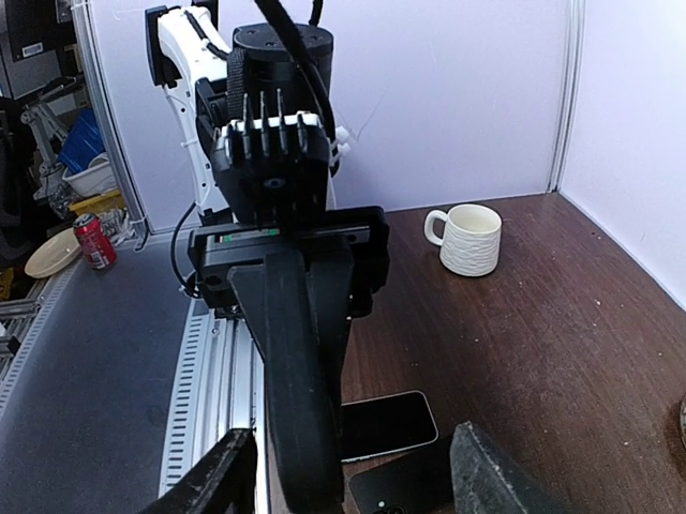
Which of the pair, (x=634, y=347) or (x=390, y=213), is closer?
(x=634, y=347)

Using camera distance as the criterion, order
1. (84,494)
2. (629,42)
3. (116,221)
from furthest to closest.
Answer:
(116,221) > (629,42) > (84,494)

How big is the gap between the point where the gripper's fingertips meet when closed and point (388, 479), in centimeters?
29.4

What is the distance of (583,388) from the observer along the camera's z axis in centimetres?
38.1

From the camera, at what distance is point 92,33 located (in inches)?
19.00

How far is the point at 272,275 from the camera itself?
0.477 feet

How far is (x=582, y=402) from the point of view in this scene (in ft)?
1.198

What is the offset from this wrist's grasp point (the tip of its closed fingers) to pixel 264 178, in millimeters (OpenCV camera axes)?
(-28, -79, 20)

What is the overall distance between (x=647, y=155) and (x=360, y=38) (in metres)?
0.601

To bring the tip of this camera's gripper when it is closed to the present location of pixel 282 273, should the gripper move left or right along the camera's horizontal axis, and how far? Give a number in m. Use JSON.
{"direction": "left", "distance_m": 0.028}

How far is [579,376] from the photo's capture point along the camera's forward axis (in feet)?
1.302

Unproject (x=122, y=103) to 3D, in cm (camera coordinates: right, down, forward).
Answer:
(-44.5, -29.8, 57.9)

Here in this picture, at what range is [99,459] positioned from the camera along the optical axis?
12.98 inches

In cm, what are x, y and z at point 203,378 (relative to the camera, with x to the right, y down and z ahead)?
(-19.3, 16.5, 44.0)

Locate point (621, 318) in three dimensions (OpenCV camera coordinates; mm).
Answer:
(435, 102, 461)

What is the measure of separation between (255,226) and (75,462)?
44.3 centimetres

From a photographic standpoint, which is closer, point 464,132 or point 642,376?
point 642,376

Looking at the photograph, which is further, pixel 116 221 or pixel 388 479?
pixel 116 221

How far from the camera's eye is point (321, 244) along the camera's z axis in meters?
0.165

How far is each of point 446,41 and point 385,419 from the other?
670 mm

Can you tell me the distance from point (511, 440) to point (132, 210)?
0.807 m

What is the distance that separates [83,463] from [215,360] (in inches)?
9.52

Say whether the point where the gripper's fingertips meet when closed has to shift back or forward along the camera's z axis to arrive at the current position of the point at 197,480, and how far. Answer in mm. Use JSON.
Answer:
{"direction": "back", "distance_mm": 29}

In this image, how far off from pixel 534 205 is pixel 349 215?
2.369 ft

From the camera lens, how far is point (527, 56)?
651 millimetres

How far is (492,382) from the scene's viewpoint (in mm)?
412

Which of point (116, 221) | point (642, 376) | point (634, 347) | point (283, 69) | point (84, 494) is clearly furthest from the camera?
point (116, 221)
